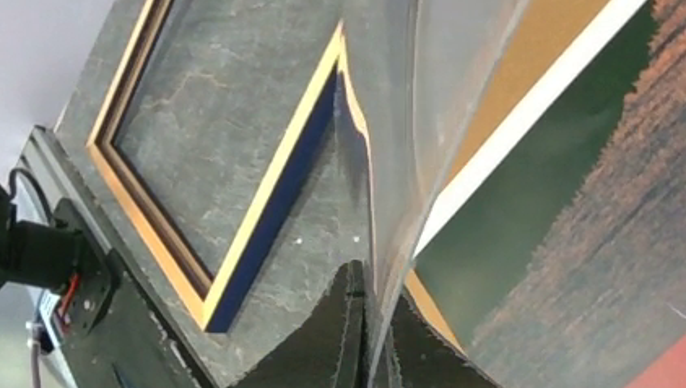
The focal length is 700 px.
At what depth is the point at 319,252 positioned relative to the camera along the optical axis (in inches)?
18.54

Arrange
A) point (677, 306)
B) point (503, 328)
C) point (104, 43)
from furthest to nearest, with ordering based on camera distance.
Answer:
1. point (104, 43)
2. point (503, 328)
3. point (677, 306)

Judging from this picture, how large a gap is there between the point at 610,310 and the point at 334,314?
240mm

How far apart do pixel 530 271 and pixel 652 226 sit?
65mm

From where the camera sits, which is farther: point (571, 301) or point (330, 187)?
point (330, 187)

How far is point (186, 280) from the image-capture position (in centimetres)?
54.6

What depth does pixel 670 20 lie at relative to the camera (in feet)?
1.08

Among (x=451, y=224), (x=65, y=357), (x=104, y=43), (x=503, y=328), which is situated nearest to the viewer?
(x=503, y=328)

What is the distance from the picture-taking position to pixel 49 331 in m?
0.74

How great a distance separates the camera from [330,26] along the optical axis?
539mm

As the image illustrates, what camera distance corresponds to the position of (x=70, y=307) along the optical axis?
0.71m

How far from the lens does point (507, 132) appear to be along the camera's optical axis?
1.251ft

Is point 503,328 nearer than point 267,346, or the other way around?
point 503,328

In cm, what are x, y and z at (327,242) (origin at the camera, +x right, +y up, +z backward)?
(-1.0, -3.2, -46.8)

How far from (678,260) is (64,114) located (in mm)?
794

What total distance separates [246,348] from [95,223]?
0.31 m

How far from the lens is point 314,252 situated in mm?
475

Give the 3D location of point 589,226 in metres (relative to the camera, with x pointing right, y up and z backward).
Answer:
(0.118, -0.016, -0.331)

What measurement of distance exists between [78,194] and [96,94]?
0.424ft

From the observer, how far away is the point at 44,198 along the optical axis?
2.592 feet

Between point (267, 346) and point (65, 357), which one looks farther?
point (65, 357)

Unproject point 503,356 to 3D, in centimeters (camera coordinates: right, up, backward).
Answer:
(8.0, -8.1, -34.6)

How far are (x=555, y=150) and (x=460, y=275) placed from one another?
83 millimetres
